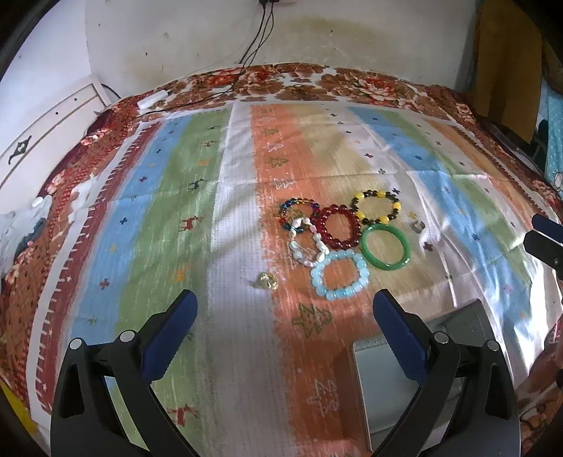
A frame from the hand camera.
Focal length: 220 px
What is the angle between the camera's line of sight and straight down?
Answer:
Approx. 40 degrees
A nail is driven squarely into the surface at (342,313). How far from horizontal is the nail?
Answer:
Approx. 90 degrees
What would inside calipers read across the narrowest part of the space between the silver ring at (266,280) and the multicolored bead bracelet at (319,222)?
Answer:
Approx. 7.9 cm
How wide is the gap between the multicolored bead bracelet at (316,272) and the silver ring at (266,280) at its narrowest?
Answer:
Approx. 3.7 cm
